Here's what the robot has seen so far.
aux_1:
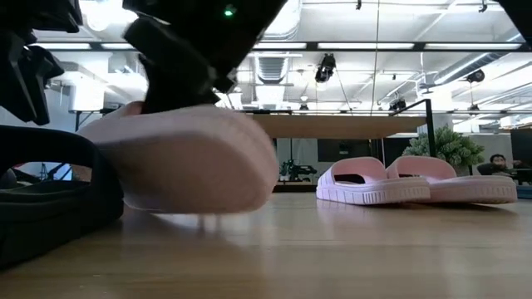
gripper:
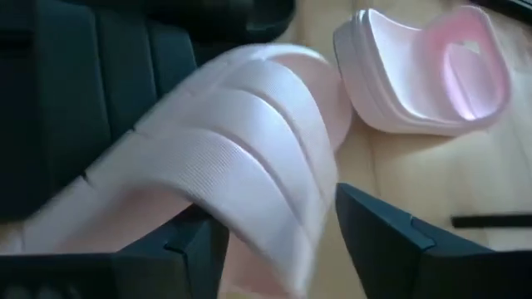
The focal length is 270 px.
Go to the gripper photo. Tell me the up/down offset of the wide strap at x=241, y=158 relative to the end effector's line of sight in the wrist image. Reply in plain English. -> Just 0.022 m up.
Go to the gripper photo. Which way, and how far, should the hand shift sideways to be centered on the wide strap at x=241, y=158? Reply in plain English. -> It comes to 0.018 m left.
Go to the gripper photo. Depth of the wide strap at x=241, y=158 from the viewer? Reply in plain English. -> Estimated at 0.087 m.
